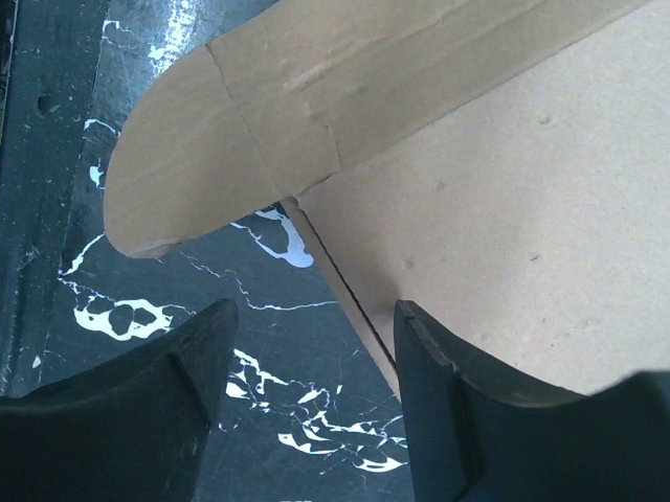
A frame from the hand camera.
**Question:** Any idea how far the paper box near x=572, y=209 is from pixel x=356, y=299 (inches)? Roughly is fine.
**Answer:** It's about 3 in.

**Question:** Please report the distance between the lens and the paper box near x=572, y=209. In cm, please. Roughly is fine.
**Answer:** Around 15 cm.

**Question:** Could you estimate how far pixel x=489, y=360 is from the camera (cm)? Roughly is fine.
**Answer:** Pixel x=489, y=360 sits about 9 cm away.

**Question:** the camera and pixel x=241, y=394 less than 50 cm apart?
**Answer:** yes

